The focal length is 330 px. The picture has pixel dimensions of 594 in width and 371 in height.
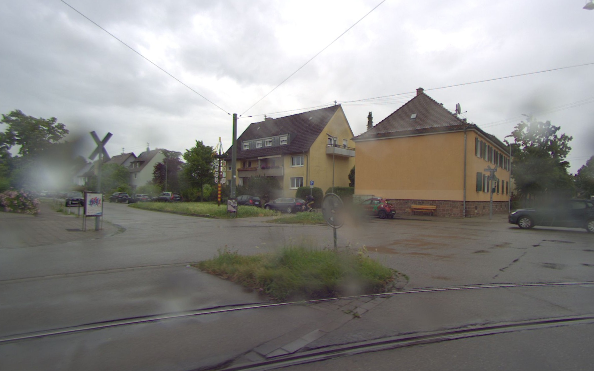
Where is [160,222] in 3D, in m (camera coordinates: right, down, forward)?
(-6.77, 1.77, 16.32)

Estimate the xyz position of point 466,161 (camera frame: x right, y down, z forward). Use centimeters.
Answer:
(1309, -177, 2513)

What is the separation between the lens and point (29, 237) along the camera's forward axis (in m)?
10.4

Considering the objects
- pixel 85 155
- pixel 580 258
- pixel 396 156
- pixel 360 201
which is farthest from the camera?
pixel 396 156

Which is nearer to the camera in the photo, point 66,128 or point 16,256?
point 16,256

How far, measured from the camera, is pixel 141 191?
54.9 m

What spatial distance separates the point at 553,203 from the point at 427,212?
1148cm

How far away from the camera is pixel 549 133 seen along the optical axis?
41451 millimetres

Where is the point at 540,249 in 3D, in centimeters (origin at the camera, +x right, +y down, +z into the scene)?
(667, 169, 883)

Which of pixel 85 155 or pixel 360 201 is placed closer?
pixel 85 155

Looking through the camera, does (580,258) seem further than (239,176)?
No

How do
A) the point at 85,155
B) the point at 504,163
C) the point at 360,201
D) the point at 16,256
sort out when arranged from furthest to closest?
the point at 504,163
the point at 360,201
the point at 85,155
the point at 16,256

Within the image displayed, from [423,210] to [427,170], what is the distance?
3225 mm

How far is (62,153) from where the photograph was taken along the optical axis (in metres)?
53.3

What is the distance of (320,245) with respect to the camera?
6.13 m

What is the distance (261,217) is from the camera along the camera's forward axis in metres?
19.4

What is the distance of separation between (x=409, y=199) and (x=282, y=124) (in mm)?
26039

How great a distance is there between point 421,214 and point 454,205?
320 centimetres

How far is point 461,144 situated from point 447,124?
191 centimetres

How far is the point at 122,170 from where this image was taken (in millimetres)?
78296

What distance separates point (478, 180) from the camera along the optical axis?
26.4m

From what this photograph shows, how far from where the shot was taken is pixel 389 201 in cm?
2885

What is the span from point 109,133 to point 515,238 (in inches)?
642
